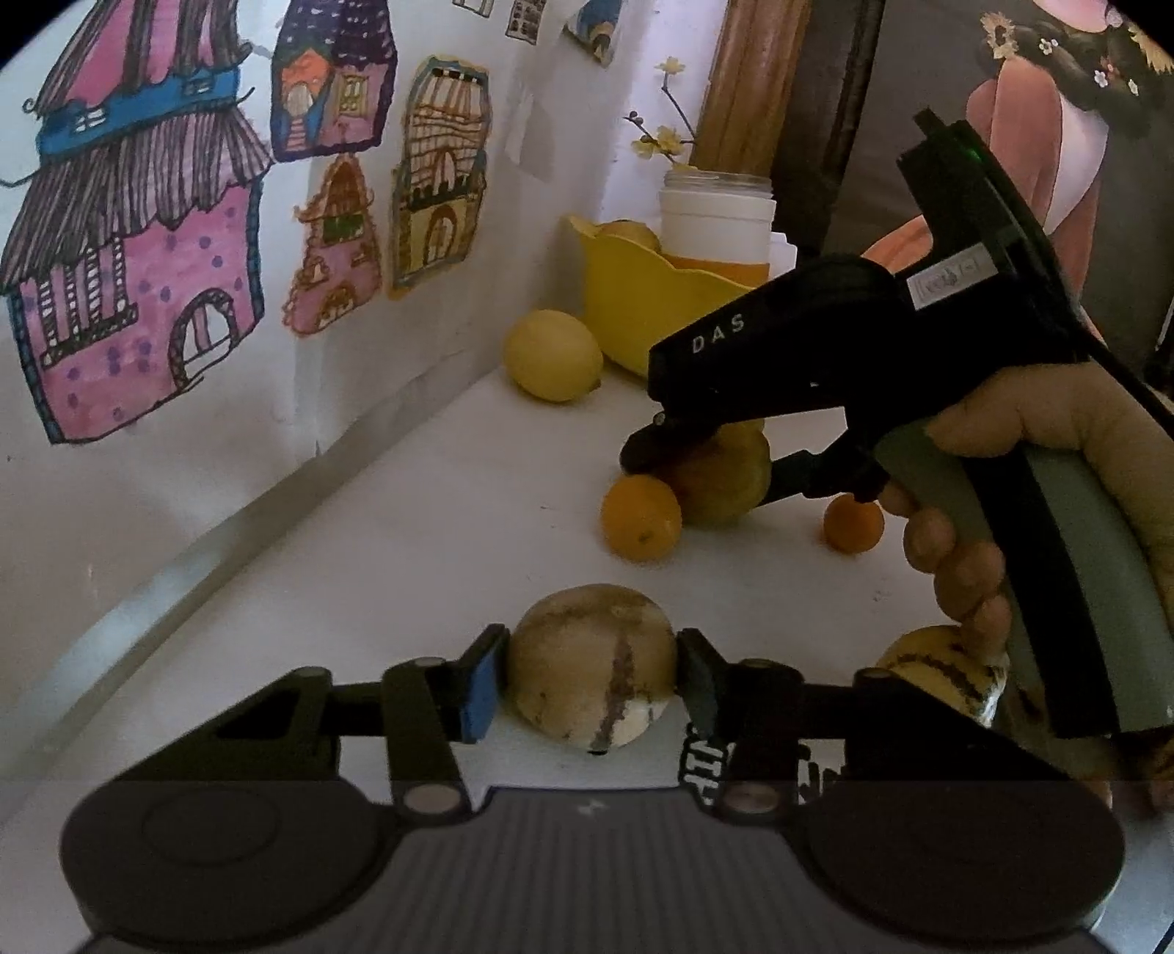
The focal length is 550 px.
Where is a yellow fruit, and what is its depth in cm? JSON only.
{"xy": [552, 352], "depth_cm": 30.5}
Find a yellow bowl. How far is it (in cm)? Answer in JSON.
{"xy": [637, 299], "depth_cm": 33.1}
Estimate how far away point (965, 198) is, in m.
0.104
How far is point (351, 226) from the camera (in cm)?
15.0
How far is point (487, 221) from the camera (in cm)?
25.2
